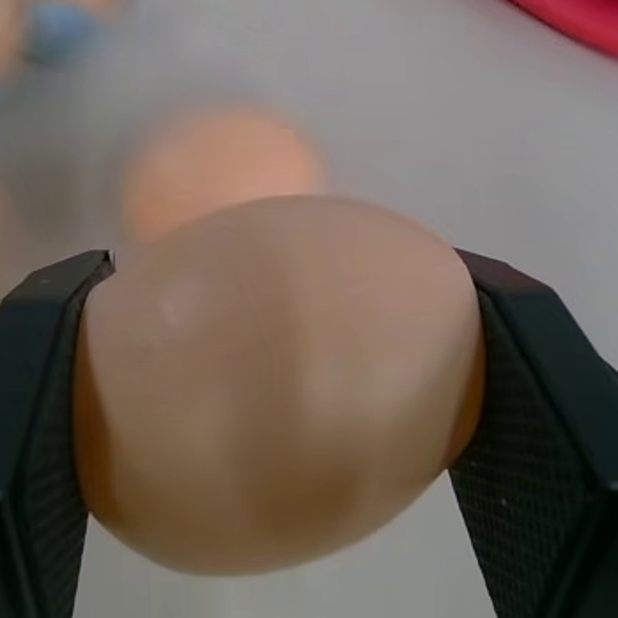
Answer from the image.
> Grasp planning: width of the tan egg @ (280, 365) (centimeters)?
Around 4.3 centimeters, I'd say.
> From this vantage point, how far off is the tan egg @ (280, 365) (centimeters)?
Roughly 6.7 centimeters from the viewpoint.
